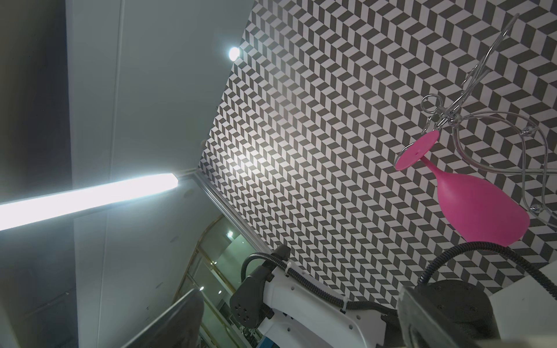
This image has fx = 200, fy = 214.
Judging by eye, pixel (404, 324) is 9 cm from the camera.
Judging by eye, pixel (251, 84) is 70 cm from the camera.
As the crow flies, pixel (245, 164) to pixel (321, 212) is 35 cm.
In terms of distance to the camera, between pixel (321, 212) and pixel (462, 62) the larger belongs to pixel (321, 212).
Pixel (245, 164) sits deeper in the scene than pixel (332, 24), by 25 cm.
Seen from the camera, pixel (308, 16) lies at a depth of 57 cm.
